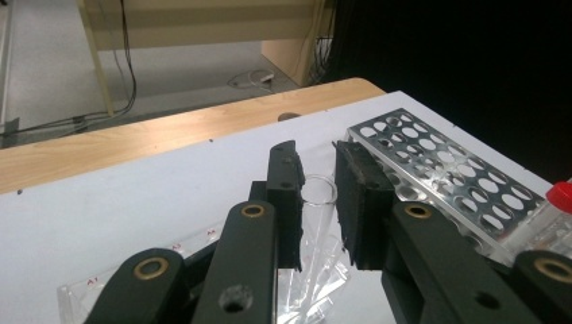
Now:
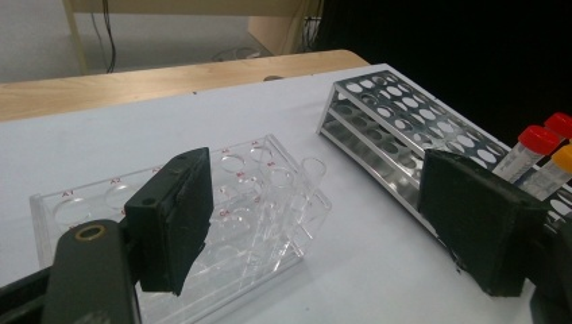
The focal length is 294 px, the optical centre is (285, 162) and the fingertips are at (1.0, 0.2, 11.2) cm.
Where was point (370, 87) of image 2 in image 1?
[383, 129]
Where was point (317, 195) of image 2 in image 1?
[337, 268]
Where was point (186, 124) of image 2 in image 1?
[204, 176]
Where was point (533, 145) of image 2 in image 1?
[562, 204]
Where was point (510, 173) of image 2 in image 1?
[539, 226]
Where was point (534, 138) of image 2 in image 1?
[563, 197]
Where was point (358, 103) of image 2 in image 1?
[371, 148]
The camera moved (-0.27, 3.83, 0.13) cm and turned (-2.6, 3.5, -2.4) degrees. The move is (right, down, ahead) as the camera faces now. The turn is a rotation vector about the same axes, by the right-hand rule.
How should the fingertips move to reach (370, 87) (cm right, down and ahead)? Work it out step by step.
Match in image 1: (383, 129)
Lens distortion: small
Corrected for the turn = (383, 129) rotated by (2.6, -3.5, 2.4) degrees = (365, 120)
Shift in y = 120 - 87 = 33 px
Pixels from centre = 120 - 162 = -42 px
Depth = (focal length * move down - pixels from centre * move ahead) / shift = (294 * 3.83 - (-42) * 0.13) / 33 = (1126.02 - (-5.46)) / 33 = 1131.48 / 33 = 34.3 cm
Right of the camera = (x - centre x) * depth / focal length = (370 - 285) * 34.3 / 294 = 9.9 cm
Down from the camera = (y - centre y) * depth / focal length = (87 - 162) * 34.3 / 294 = -8.8 cm
From the fingertips = (right, down, depth) - fingertips = (9.9, -8.8, 34.3) - (1.0, 0.2, 11.2) = (8.9, -9.0, 23.1) cm
Between the fingers? no
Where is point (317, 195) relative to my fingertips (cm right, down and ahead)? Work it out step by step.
Match in image 1: (337, 268)
Lens distortion: small
Corrected for the turn = (337, 268) rotated by (2.6, -3.5, 2.4) degrees = (314, 254)
Shift in y = 254 - 195 = 59 px
Pixels from centre = 254 - 162 = 92 px
Depth = (focal length * move down - pixels from centre * move ahead) / shift = (294 * 3.83 - 92 * 0.13) / 59 = (1126.02 - 11.96) / 59 = 1114.06 / 59 = 18.9 cm
Right of the camera = (x - centre x) * depth / focal length = (317 - 285) * 18.9 / 294 = 2.1 cm
Down from the camera = (y - centre y) * depth / focal length = (195 - 162) * 18.9 / 294 = 2.1 cm
From the fingertips = (right, down, depth) - fingertips = (2.1, 2.1, 18.9) - (1.0, 0.2, 11.2) = (1.1, 1.9, 7.7) cm
Between the fingers? no
